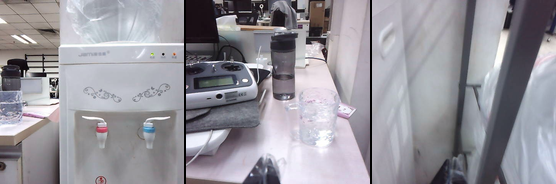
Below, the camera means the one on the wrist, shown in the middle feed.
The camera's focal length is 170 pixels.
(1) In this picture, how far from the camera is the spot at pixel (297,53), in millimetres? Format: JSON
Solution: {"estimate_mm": 818}
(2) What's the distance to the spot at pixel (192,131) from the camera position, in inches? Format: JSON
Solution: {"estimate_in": 11.9}
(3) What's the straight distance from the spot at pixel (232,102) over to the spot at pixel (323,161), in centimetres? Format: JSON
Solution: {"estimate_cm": 21.3}
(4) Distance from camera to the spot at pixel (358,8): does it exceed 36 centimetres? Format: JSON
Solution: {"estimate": true}
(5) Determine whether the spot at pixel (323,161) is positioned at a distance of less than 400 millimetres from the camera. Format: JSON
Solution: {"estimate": true}
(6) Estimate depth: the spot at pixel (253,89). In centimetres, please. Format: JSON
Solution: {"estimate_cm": 38.2}
